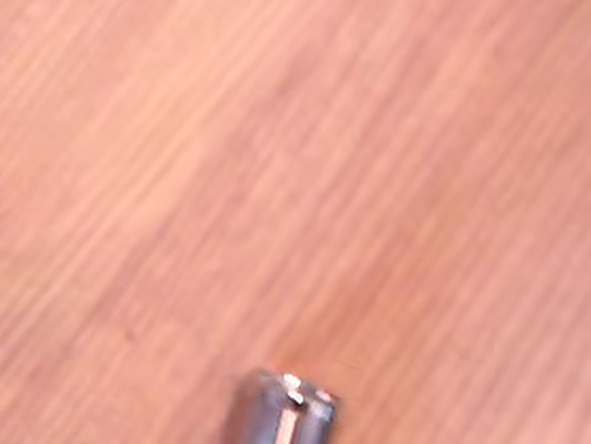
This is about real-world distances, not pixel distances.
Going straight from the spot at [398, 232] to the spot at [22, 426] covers 6.9 cm.
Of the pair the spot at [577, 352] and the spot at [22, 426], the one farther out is the spot at [577, 352].
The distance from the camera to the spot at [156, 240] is 14.9 cm.
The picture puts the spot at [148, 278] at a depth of 14.9 cm.
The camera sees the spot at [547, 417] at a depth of 17.0 cm.
